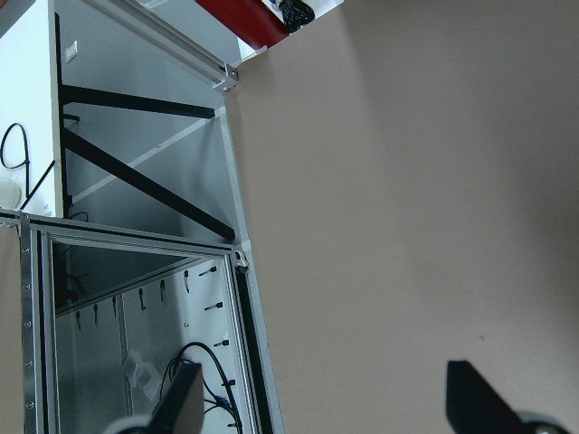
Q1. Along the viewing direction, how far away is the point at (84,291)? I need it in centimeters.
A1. 186.5

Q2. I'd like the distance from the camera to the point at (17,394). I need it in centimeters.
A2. 76.6

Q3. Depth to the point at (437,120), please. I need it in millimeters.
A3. 471

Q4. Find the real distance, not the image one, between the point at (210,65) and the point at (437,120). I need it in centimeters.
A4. 29.9

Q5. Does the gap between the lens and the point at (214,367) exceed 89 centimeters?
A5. Yes.

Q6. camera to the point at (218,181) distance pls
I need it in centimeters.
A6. 158.2

